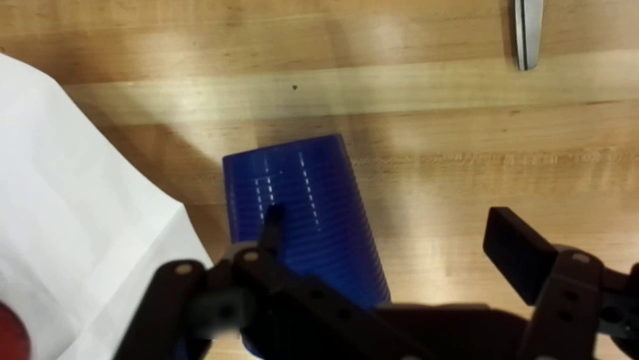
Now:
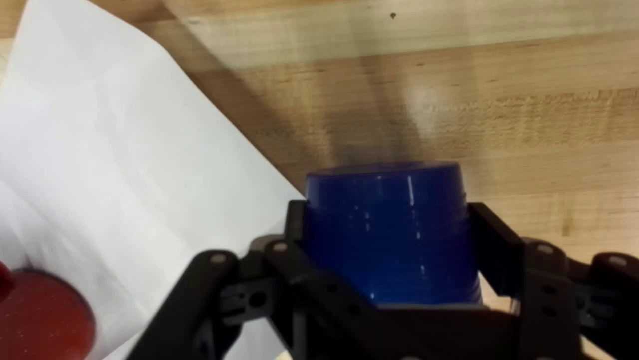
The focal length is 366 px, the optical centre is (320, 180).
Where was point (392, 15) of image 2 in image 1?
[294, 87]
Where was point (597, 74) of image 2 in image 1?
[459, 141]
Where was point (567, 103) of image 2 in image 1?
[438, 163]
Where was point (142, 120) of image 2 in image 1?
[84, 162]
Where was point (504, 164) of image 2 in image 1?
[392, 212]
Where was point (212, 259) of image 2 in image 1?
on the gripper
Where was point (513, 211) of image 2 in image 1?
[403, 252]
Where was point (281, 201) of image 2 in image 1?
hidden
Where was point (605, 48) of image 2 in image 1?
[463, 121]
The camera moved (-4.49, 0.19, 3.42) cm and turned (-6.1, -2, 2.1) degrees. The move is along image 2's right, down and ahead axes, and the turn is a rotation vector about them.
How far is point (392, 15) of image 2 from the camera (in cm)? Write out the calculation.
Same point in image 1: (294, 87)
Lens distortion: small
With the camera's turn undone = (294, 87) rotated by (6.1, 2, -2.1) degrees = (302, 45)
Disparity in x = 302 − 392 = -90 px
Pixels from centre = 302 − 320 = -18 px
Depth = (focal length × move right − pixels from centre × move ahead) / disparity = (366 × (-4.49) − (-18) × 3.42) / (-90) = (-1643.34 − (-61.56)) / (-90) = -1581.78 / (-90) = 17.6 cm
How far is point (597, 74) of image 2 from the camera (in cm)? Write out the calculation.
Same point in image 1: (459, 141)
Lens distortion: small
With the camera's turn undone = (459, 141) rotated by (6.1, 2, -2.1) degrees = (474, 95)
Disparity in x = 474 − 597 = -123 px
Pixels from centre = 474 − 320 = 154 px
Depth = (focal length × move right − pixels from centre × move ahead) / disparity = (366 × (-4.49) − 154 × 3.42) / (-123) = (-1643.34 − 526.68) / (-123) = -2170.02 / (-123) = 17.6 cm
